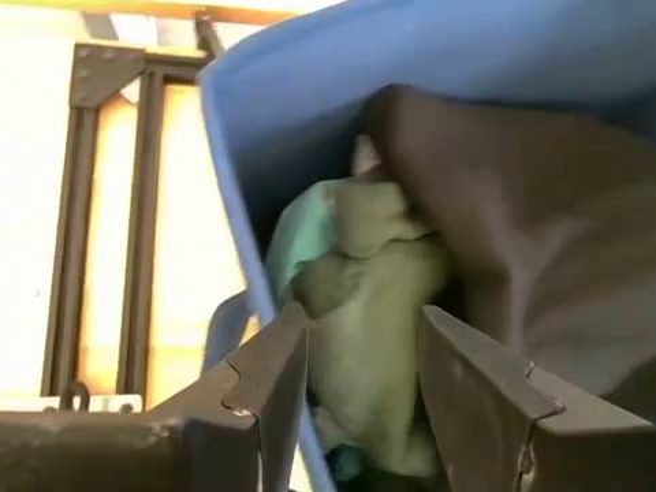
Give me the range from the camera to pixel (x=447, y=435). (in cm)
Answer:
8.7 cm.
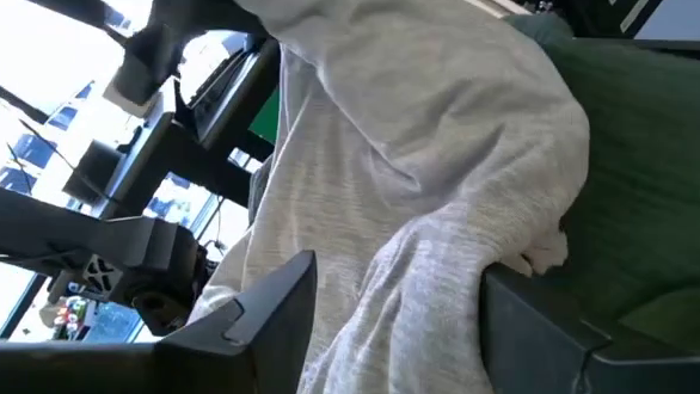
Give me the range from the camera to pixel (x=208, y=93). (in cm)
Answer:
76.3 cm.
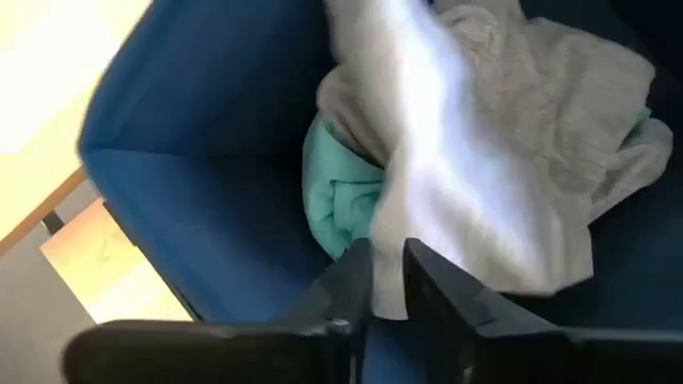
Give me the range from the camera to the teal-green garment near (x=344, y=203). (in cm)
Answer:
18.8 cm.
